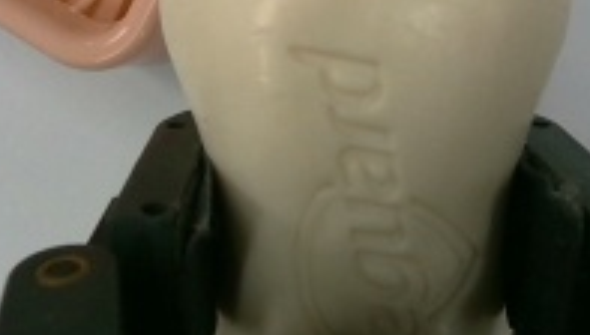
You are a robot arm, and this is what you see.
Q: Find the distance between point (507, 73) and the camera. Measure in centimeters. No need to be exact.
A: The camera is 8 centimeters from point (507, 73).
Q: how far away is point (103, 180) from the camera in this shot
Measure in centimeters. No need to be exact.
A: Its depth is about 20 centimeters.
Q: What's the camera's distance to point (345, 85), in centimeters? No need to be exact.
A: Maybe 7 centimeters.
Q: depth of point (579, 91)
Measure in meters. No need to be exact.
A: Somewhere near 0.16 meters.
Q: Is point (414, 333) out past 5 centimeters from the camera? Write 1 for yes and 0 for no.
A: 1
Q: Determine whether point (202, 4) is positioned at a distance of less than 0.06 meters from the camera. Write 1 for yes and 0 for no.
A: 0
